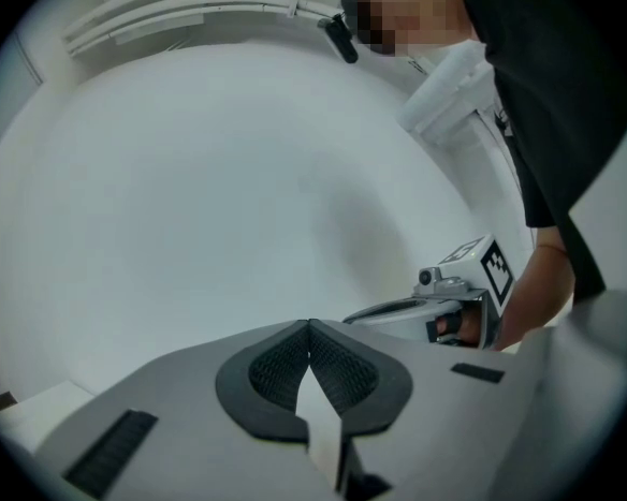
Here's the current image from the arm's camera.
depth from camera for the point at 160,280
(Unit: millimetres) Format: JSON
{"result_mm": 314}

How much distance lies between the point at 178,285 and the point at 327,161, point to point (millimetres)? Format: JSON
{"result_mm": 590}

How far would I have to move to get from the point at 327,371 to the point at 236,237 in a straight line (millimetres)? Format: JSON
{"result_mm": 386}

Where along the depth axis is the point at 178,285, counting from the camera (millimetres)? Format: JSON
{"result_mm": 328}

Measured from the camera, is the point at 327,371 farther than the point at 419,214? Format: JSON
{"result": false}

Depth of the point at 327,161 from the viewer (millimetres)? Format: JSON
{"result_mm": 522}

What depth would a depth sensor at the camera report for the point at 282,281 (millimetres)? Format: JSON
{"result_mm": 406}

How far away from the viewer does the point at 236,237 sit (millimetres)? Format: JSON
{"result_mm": 394}

